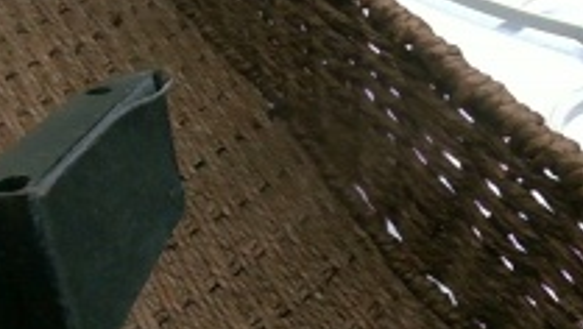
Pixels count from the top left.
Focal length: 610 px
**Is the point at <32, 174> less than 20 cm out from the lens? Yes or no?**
yes

